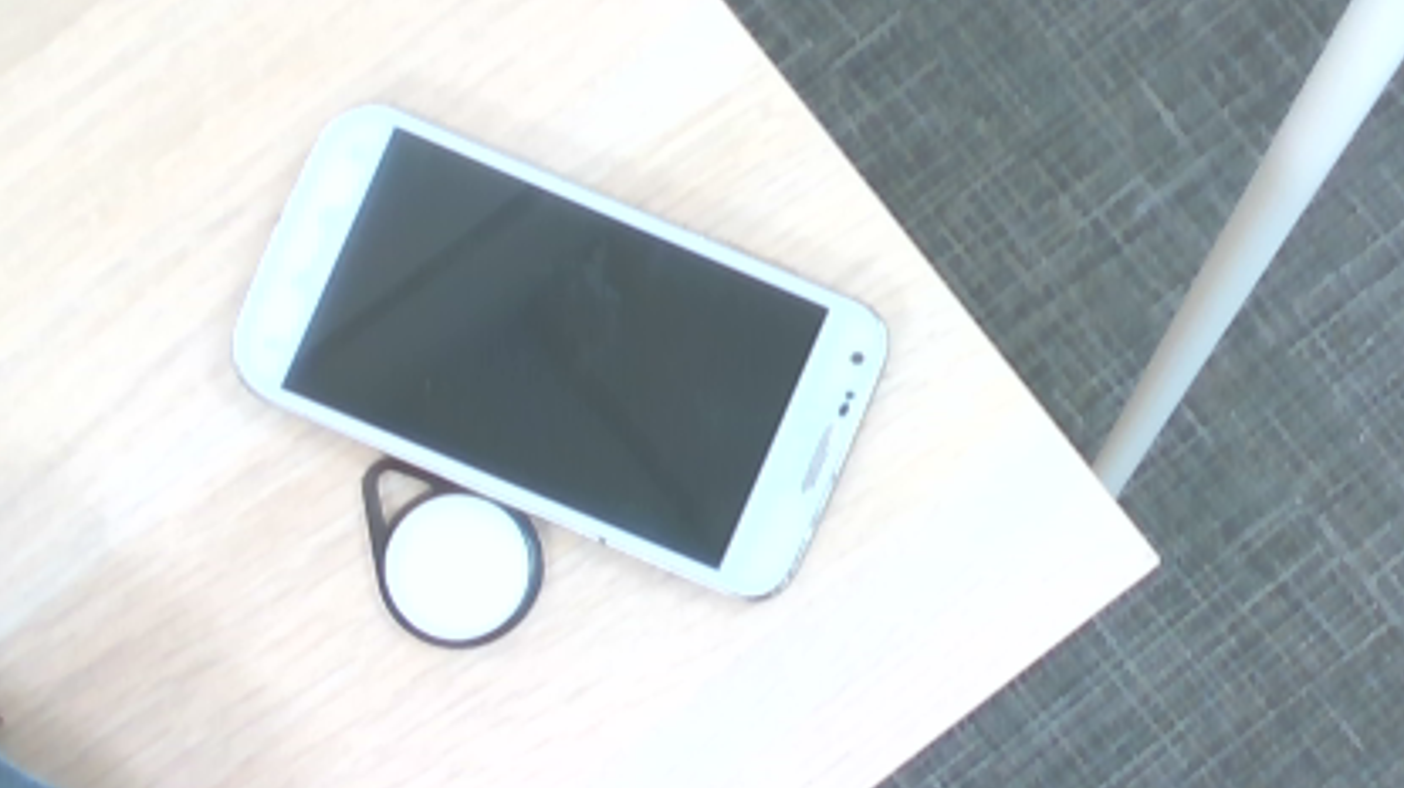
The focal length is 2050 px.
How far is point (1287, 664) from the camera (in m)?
1.117
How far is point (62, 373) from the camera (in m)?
0.444
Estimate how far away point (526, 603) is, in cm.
44.0
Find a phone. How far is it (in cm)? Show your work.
Pixel: (566, 350)
Edges: (273, 235), (841, 472)
Size in the image = √((841 - 273)² + (472 - 235)²) = 615 px
True size ≈ 13.1 cm
Depth = focal length × true size / size in the image = 2050 × 13.1 / 615 = 43.7 cm
